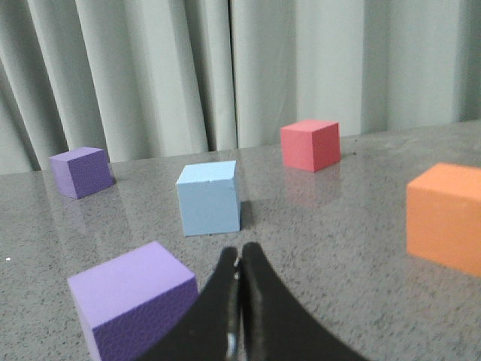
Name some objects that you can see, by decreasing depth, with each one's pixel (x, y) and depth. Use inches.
- gray curtain: [129, 79], 27.9 in
- purple cube: [79, 173], 21.4 in
- red cube: [312, 145], 20.4 in
- light blue cube: [209, 201], 15.1 in
- orange cube: [443, 203], 11.0 in
- purple cube: [125, 304], 8.0 in

